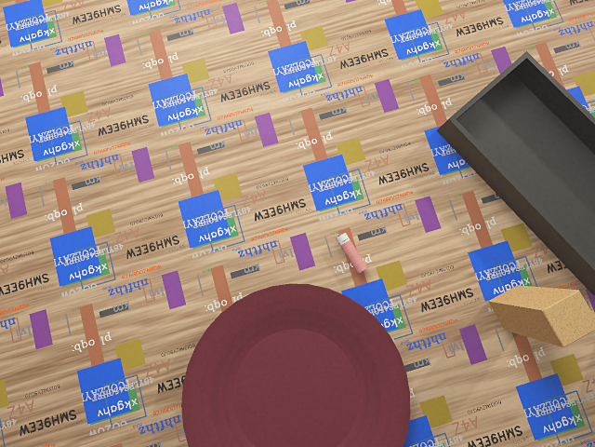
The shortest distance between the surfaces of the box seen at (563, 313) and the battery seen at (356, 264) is 15cm.
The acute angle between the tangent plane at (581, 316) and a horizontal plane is 0 degrees.
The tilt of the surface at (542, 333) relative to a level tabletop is 90 degrees.
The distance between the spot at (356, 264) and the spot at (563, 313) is 20cm.
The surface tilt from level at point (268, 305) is 20 degrees.
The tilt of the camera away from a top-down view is 7 degrees.
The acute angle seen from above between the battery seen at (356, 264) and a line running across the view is 58 degrees.
